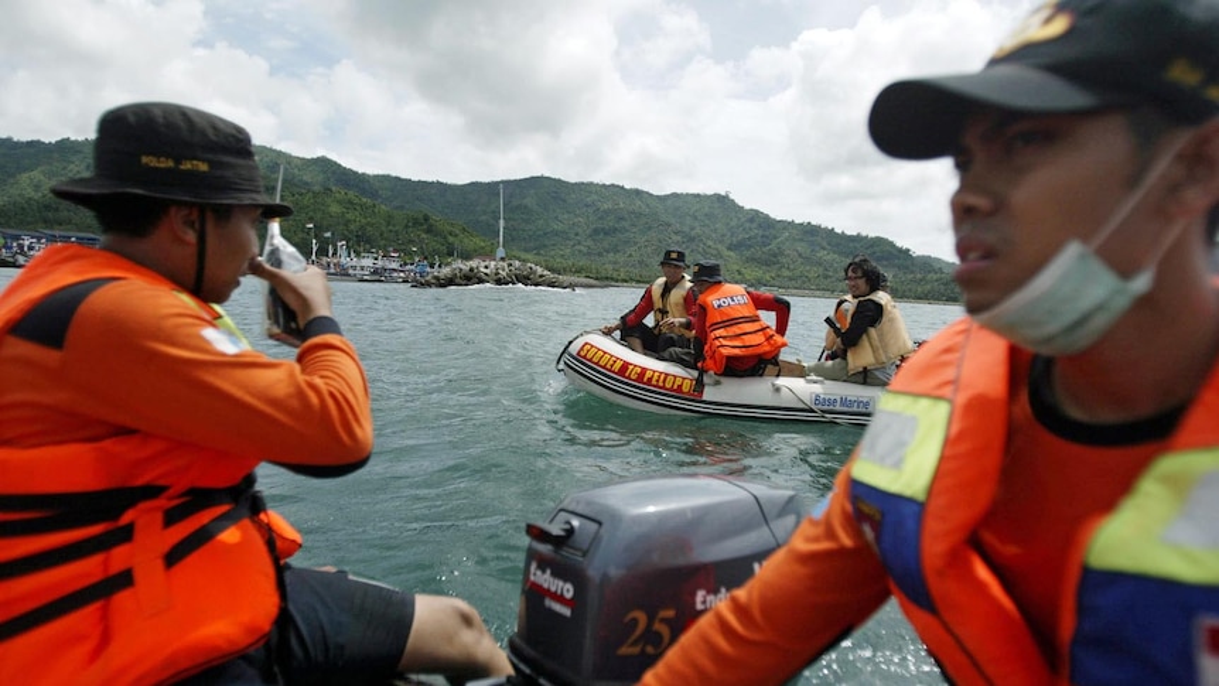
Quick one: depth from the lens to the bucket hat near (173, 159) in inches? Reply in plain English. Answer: The z-distance from the camera to the bucket hat near (173, 159) is 44.9 in.
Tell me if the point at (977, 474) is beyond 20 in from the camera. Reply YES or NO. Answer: YES
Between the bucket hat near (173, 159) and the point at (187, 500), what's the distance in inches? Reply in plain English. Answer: The distance from the bucket hat near (173, 159) to the point at (187, 500) is 18.1 in.
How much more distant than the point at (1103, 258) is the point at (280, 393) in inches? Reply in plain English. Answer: Subtracting the depth of the point at (1103, 258) from that of the point at (280, 393) gives 11.9 in.
